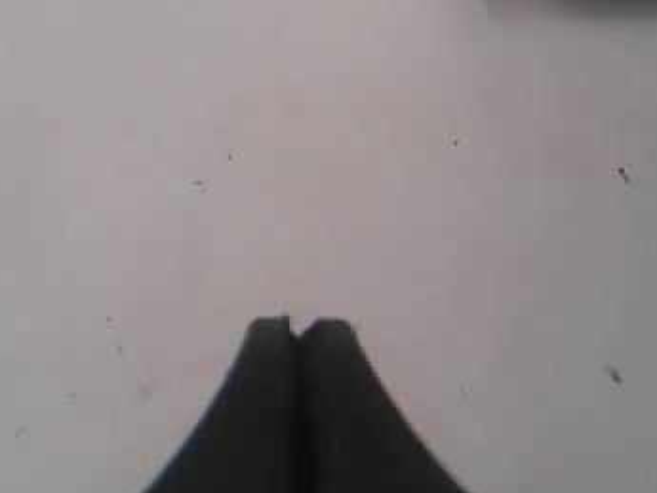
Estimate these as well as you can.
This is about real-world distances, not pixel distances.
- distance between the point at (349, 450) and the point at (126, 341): 0.203m
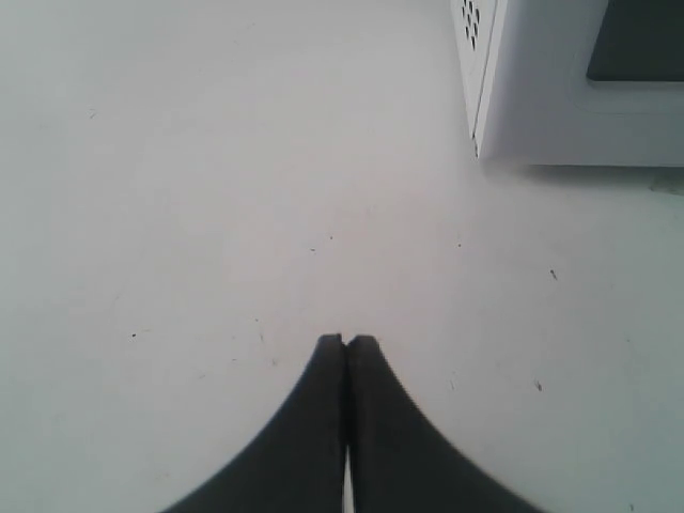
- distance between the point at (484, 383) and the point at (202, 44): 0.474m
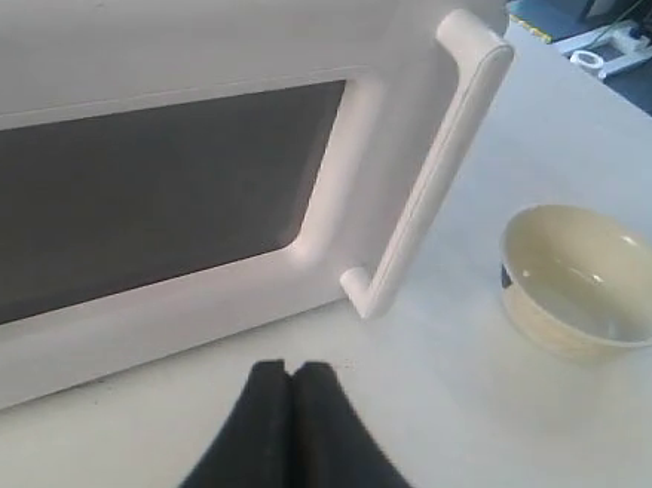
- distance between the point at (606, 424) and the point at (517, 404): 0.058m
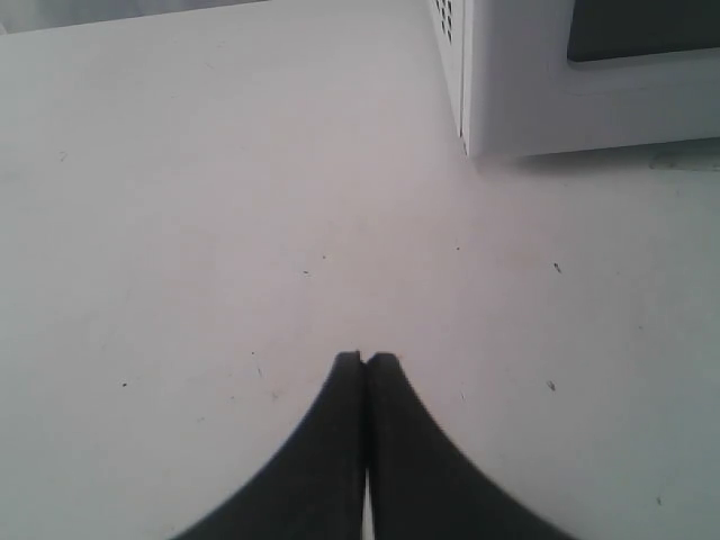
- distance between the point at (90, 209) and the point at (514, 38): 0.302m
